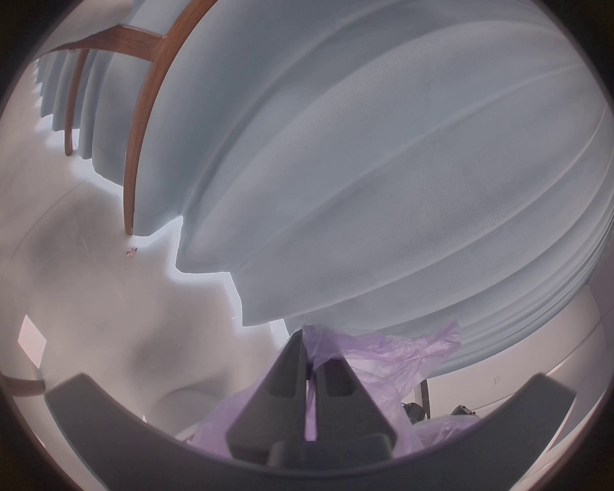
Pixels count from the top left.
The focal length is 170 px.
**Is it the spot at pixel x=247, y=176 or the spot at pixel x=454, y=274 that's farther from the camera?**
spot at pixel x=454, y=274

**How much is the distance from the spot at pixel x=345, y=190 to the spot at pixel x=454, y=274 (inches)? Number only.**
9.9

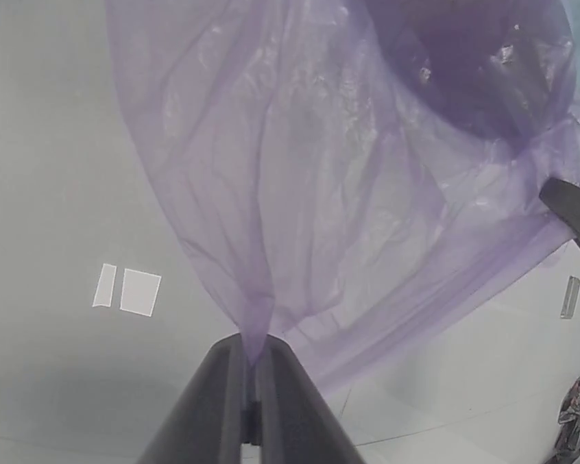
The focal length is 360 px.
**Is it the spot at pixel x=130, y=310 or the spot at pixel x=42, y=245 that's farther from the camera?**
spot at pixel x=130, y=310

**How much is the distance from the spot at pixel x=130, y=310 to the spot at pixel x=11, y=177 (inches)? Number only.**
6.0

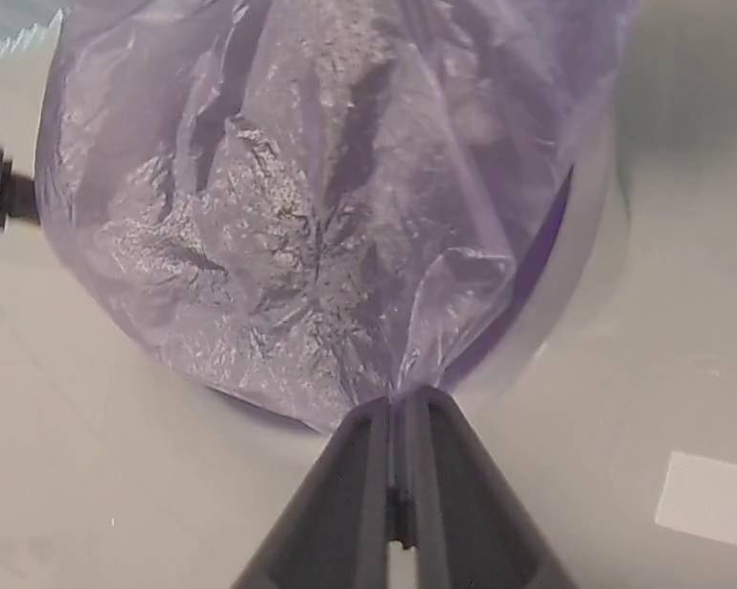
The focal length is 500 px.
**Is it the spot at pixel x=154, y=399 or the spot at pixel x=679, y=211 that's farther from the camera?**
spot at pixel x=154, y=399

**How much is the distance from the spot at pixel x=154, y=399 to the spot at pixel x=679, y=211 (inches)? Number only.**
24.3

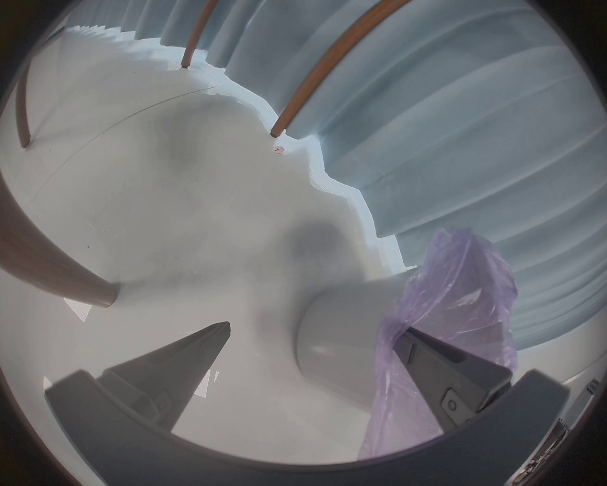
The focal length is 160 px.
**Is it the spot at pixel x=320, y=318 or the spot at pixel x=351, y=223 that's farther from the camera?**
spot at pixel x=351, y=223

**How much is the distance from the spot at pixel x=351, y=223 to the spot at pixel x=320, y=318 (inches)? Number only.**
11.1

